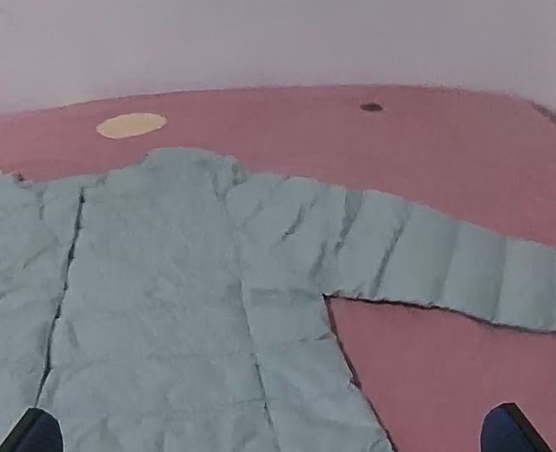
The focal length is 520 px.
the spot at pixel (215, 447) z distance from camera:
28 cm
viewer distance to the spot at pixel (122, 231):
49 cm
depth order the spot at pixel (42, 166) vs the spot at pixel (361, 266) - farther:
the spot at pixel (42, 166)
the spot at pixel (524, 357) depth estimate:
36 cm
